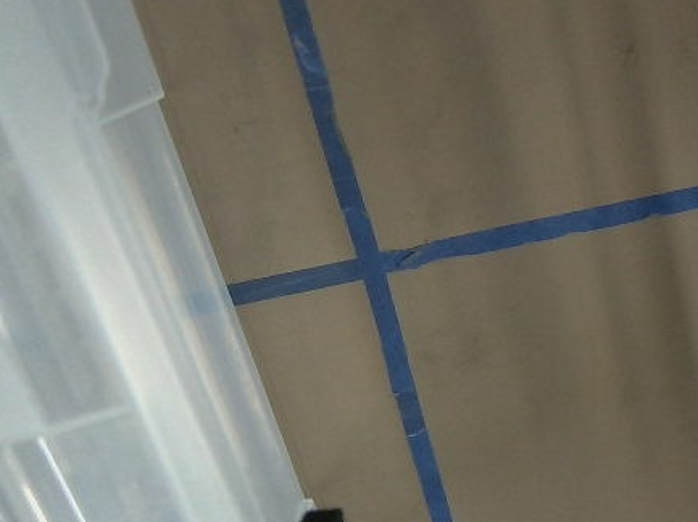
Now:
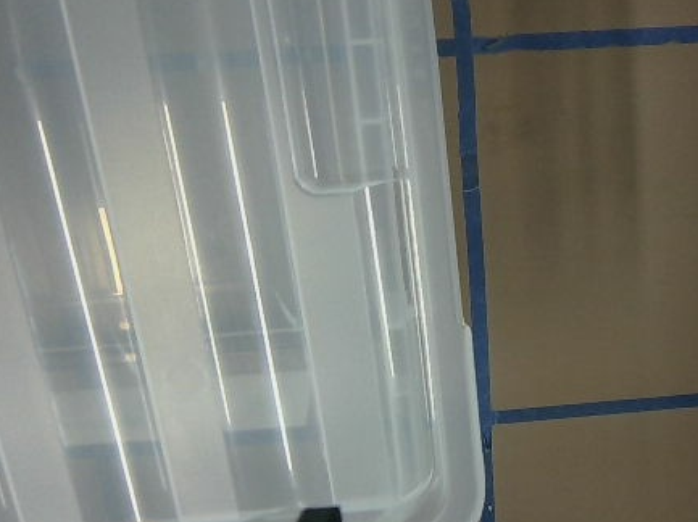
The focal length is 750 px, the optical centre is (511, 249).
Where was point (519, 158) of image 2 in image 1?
[472, 388]
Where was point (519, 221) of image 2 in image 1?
[486, 460]
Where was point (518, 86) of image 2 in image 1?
[453, 302]
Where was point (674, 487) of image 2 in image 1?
out of view
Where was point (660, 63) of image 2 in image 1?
[641, 244]
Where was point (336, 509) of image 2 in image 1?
on the gripper
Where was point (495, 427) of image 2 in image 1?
out of view
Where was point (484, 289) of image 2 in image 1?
out of view
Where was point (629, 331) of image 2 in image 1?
out of view
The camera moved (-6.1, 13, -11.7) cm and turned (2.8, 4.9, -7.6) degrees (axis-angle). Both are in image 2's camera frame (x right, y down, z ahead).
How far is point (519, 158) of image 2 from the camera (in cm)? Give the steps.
Match in image 1: (472, 388)
Lens distortion: small
With the camera's turn undone = (472, 388) rotated by (-2.8, -4.9, 7.6) degrees = (386, 417)
Disparity in y = 417 - 158 = 259 px
Pixels from centre = 417 - 249 = 168 px
Depth = (focal length * move down - pixels from centre * move ahead) / disparity = (750 * 13 - 168 * (-11.7)) / 259 = (9750 - (-1965.6)) / 259 = 11715.6 / 259 = 45.2 cm
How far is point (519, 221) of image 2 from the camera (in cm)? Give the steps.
Match in image 1: (486, 460)
Lens distortion: small
With the camera's turn undone = (486, 460) rotated by (-2.8, -4.9, 7.6) degrees = (390, 492)
Disparity in y = 492 - 221 = 271 px
Pixels from centre = 492 - 249 = 243 px
Depth = (focal length * move down - pixels from centre * move ahead) / disparity = (750 * 13 - 243 * (-11.7)) / 271 = (9750 - (-2843.1)) / 271 = 12593.1 / 271 = 46.5 cm
